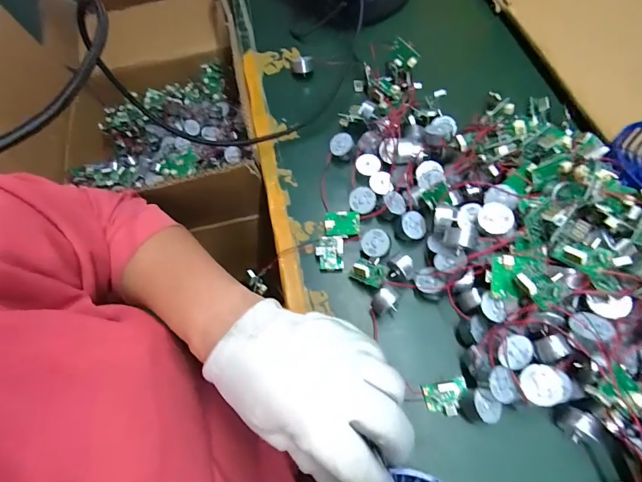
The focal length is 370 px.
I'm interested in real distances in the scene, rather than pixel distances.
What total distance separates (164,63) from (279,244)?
0.507m

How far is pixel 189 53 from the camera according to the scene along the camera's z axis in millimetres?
647

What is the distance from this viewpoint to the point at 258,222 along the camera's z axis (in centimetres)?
48.2

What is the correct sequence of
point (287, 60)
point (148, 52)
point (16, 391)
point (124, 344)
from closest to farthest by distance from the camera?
point (16, 391) → point (124, 344) → point (287, 60) → point (148, 52)

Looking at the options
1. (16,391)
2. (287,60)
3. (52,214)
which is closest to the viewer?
(16,391)

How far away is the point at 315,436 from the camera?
7.04 inches

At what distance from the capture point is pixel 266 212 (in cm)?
47.5

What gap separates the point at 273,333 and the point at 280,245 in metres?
0.132

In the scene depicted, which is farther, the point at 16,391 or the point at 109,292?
the point at 109,292

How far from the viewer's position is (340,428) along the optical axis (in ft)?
0.594

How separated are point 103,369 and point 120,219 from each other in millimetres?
129

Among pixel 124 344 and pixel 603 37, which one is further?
pixel 603 37

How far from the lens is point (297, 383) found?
0.192 metres

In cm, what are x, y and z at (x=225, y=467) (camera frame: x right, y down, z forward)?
(-6.8, 16.2, 26.4)

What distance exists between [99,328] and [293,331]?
4.30 inches

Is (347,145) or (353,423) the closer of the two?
(353,423)

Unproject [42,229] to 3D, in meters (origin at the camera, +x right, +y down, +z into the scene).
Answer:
(-0.170, -0.007, 0.225)

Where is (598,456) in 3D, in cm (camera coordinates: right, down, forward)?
(18.3, 14.2, 24.4)

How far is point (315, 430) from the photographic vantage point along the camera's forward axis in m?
0.180

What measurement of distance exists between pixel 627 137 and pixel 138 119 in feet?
2.224

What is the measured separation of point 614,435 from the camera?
0.785ft

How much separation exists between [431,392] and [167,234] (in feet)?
0.763

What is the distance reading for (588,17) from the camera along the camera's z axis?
21.37 inches
